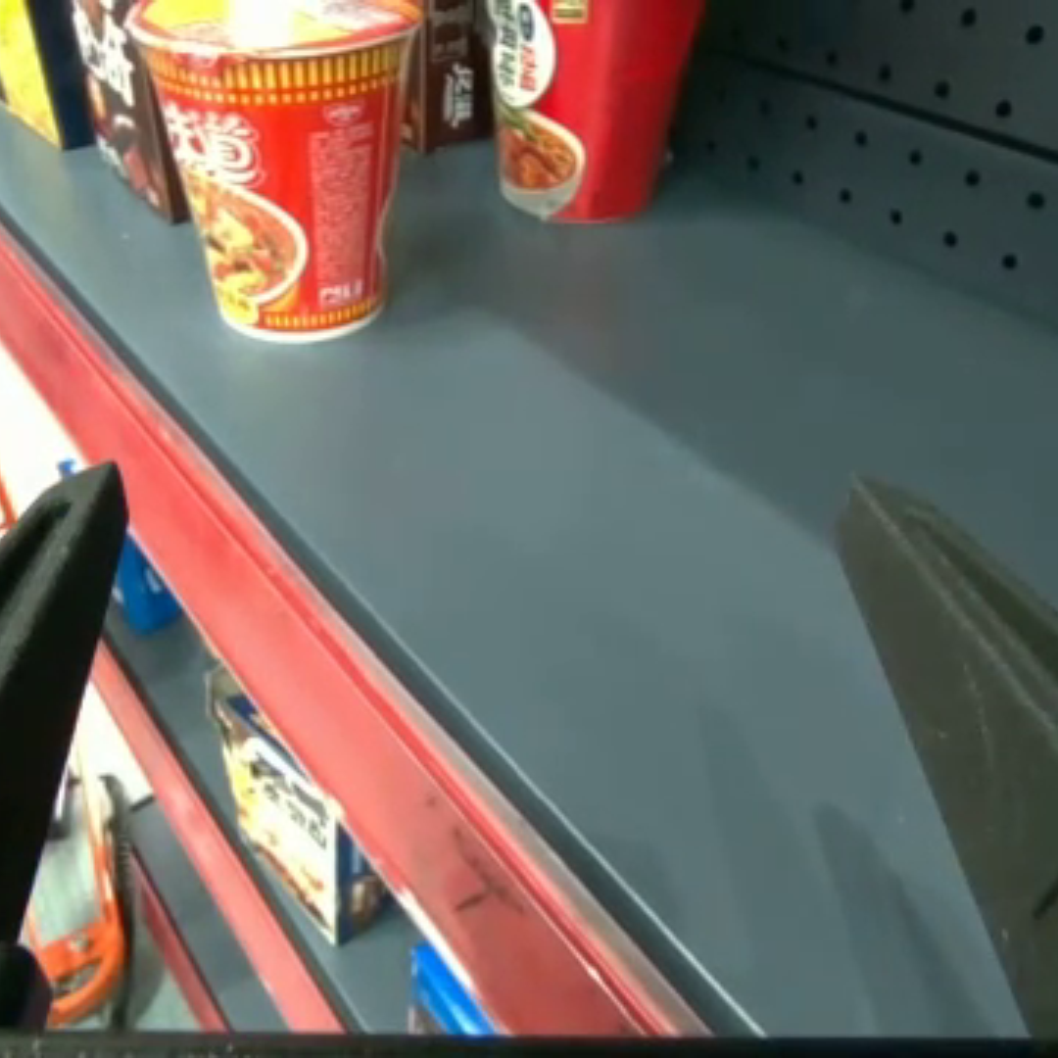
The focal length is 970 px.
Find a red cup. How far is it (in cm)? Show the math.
Position in the image: (583, 54)
Opposite edges: (498, 111), (671, 111)
Size in pixels = 671 − 498 = 173 px
Actual size ≈ 7.6 cm
Depth = focal length × actual size / size in pixels = 970 × 7.6 / 173 = 42.6 cm
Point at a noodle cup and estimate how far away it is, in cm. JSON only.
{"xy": [277, 72], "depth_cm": 30.1}
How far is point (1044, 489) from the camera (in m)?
0.315
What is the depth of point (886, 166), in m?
0.410
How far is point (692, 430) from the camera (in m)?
0.338
